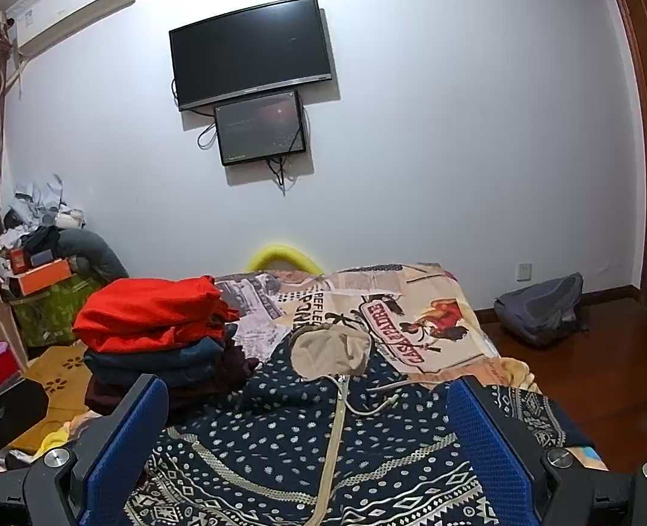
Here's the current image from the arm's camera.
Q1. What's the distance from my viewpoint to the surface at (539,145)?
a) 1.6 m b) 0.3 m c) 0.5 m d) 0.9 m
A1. a

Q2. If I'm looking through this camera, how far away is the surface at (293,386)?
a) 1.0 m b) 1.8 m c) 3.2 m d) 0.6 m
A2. d

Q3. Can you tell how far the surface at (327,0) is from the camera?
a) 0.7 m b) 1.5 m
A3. b

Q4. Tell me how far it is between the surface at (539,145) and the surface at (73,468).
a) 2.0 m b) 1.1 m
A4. a

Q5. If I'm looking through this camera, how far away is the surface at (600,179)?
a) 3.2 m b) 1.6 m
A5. b

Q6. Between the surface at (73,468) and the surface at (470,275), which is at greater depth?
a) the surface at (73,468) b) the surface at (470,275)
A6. b

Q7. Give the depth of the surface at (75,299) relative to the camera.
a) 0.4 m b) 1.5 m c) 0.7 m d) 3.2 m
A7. b

